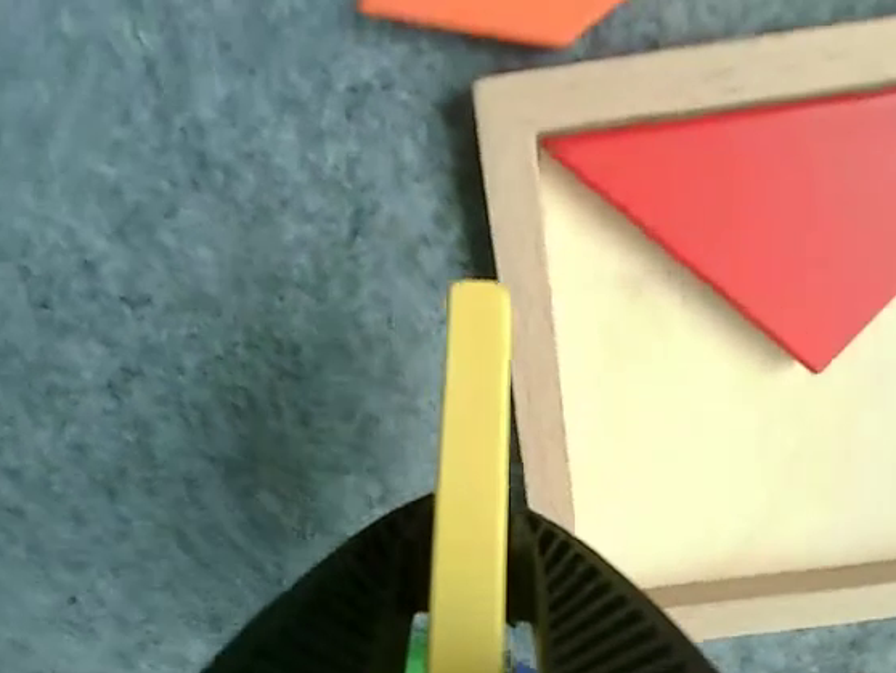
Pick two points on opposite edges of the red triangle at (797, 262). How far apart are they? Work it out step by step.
Real span ≈ 4.9 cm
Edges: (776, 106), (813, 370)
Apparent span = √((813 − 776)² + (370 − 106)²) = 267 px
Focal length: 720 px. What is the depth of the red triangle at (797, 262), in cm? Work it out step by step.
Depth = focal length × real span ÷ apparent span = 720 × 4.9 ÷ 267 = 13.2 cm
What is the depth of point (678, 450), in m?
0.152
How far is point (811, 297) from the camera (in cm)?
13.4
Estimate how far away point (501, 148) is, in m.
0.123
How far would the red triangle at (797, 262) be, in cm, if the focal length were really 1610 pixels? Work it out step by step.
Depth = focal length × real span ÷ apparent span = 1610 × 4.9 ÷ 267 = 29.5 cm
